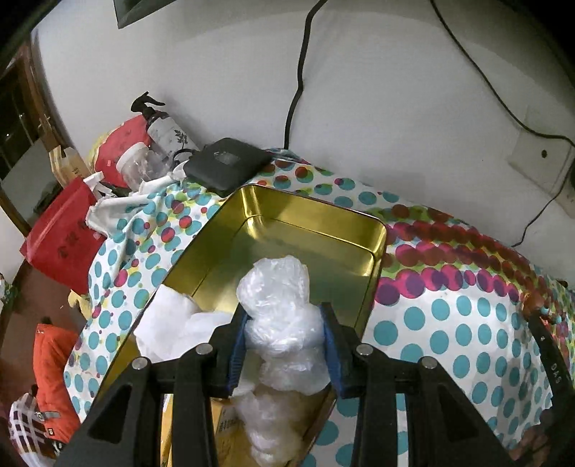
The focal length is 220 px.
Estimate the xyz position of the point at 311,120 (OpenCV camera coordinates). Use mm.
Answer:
(37, -171, 259)

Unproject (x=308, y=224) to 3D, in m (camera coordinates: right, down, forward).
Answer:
(0.026, -0.025, 0.231)

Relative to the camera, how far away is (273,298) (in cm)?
10.7

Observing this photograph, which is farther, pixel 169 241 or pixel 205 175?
pixel 205 175

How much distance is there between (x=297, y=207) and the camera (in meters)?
0.217

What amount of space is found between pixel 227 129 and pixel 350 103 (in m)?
0.219

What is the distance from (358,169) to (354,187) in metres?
0.029

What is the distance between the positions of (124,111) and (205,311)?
0.619 m

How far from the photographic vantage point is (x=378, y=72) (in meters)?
0.165

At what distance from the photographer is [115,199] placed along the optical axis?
272 millimetres

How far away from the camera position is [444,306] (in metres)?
0.177

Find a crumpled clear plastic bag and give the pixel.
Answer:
(279, 309)

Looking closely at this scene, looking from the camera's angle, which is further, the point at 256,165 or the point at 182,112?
the point at 182,112

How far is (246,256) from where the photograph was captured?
8.95 inches

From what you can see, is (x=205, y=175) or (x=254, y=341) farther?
(x=205, y=175)

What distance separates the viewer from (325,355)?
0.318 feet

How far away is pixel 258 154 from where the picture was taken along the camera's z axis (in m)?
0.317

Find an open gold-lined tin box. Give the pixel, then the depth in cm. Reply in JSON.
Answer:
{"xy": [316, 230], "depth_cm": 23.2}

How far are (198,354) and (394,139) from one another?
0.282 meters
